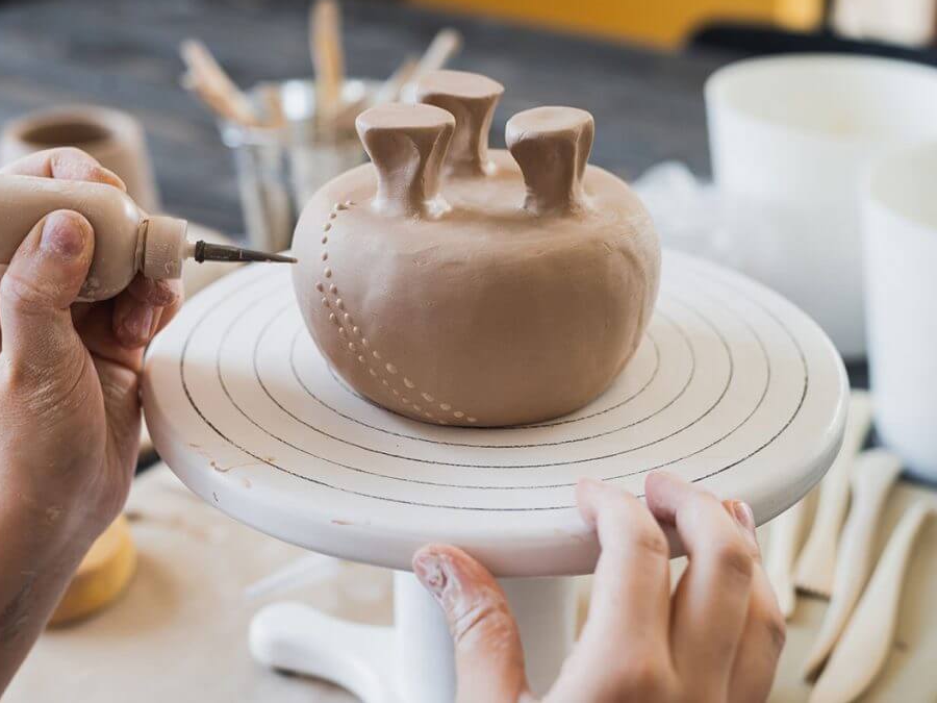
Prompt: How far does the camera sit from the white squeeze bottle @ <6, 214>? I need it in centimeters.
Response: Close to 55.5 cm.

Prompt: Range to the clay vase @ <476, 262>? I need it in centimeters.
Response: 54.7 cm from the camera.

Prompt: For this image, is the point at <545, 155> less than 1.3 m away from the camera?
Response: yes

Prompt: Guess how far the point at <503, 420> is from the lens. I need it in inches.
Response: It's about 22.6 in away.

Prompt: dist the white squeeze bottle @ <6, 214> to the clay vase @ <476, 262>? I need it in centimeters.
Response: About 16.0 cm apart.

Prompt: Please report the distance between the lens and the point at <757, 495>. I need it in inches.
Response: Looks like 20.9 in.

